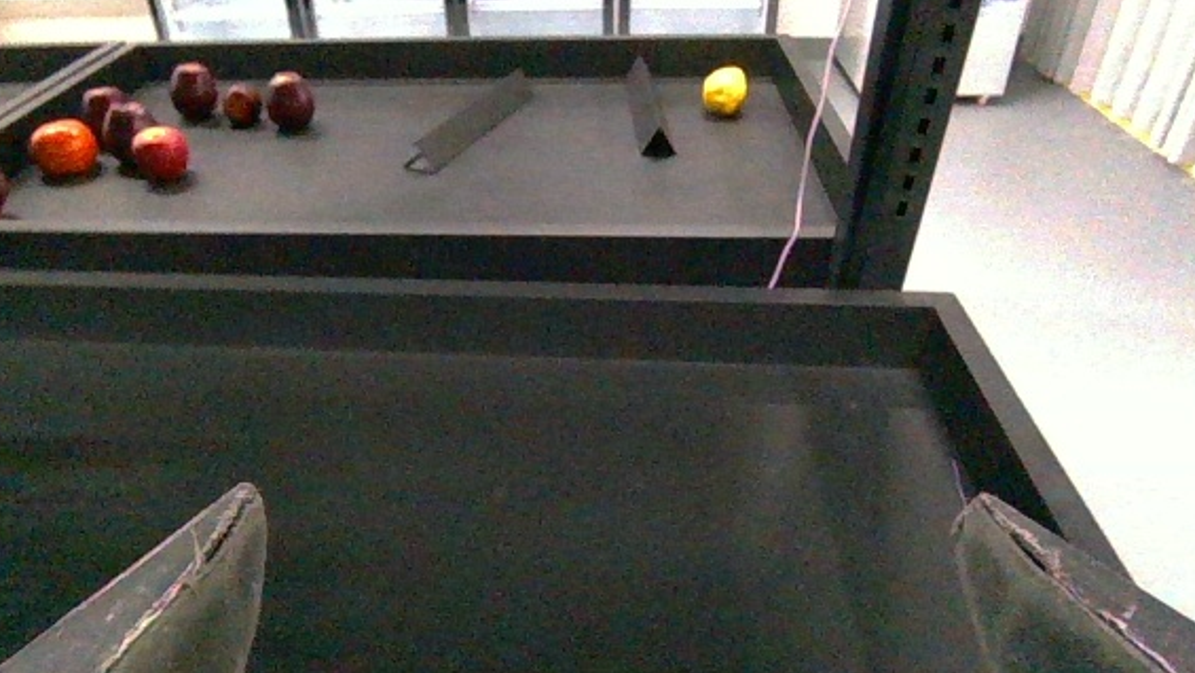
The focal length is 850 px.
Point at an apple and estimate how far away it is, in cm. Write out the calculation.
Location: (157, 147)
Opposite edges: (132, 153), (189, 153)
Apparent size = 189 - 132 = 57 px
Physical size ~ 7.8 cm
Distance from the camera = focal length * physical size / apparent size = 850 * 7.8 / 57 = 116.3 cm
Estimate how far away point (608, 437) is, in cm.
73.0
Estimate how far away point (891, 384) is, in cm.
78.5
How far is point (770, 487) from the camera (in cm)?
67.4
